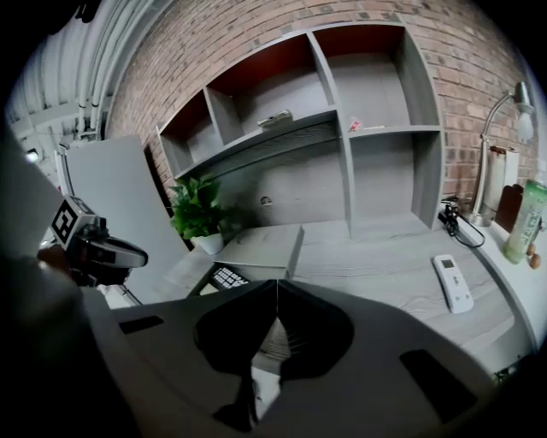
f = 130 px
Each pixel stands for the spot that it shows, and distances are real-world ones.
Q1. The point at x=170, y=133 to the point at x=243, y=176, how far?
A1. Approximately 39.9 centimeters

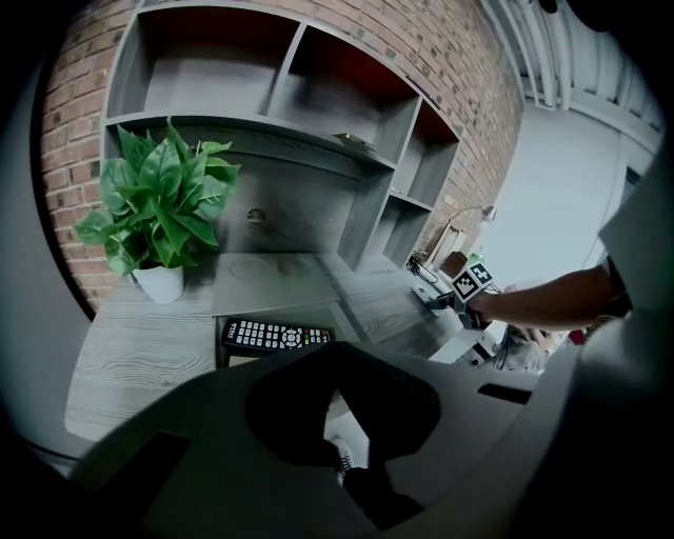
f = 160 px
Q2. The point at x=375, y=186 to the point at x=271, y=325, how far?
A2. Approximately 43.6 centimeters

